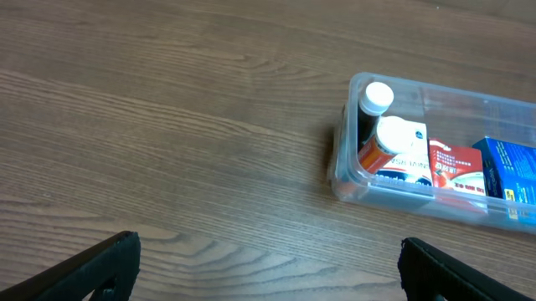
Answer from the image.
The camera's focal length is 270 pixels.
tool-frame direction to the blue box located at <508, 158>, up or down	down
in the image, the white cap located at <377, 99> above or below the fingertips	above
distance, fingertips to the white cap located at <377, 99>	9 inches
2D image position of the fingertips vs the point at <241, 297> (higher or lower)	higher
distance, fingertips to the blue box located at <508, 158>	16 inches
